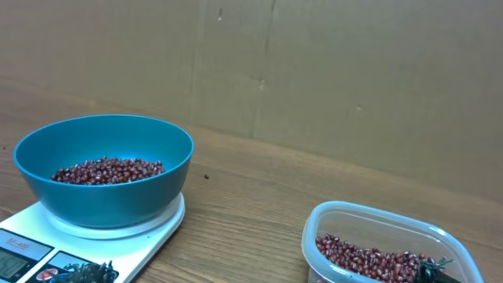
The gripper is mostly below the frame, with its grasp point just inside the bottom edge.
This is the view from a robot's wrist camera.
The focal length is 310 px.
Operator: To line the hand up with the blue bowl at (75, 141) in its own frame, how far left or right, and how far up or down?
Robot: Left by 22.6 centimetres, then down by 4.9 centimetres
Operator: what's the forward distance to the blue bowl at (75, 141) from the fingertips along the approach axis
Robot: 26.7 centimetres
